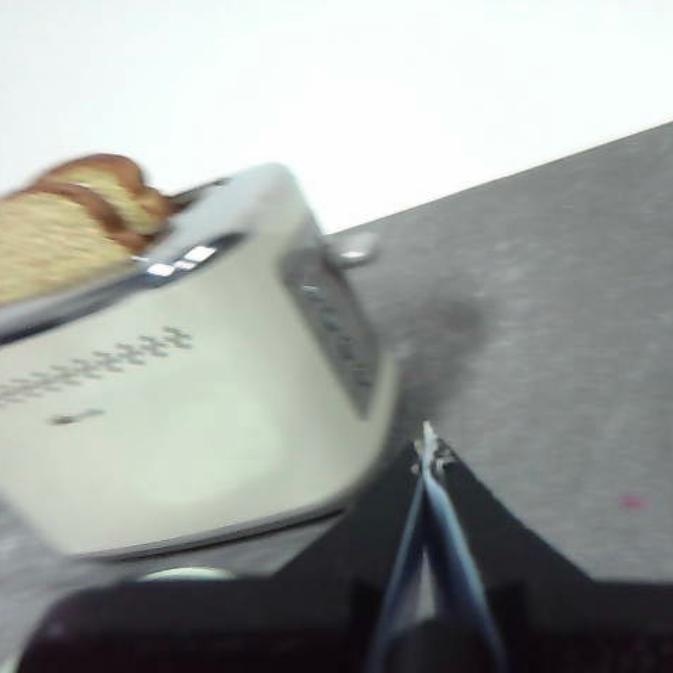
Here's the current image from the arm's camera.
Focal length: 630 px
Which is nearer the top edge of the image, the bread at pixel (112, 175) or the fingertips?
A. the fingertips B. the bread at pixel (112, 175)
B. the bread at pixel (112, 175)
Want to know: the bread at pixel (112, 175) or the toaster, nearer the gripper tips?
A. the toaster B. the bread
A. the toaster
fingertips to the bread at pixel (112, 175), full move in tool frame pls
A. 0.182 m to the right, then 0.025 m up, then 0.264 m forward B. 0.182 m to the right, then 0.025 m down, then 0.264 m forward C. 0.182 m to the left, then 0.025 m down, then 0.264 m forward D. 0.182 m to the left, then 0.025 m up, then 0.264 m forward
D. 0.182 m to the left, then 0.025 m up, then 0.264 m forward
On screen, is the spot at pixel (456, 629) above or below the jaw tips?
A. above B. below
B. below
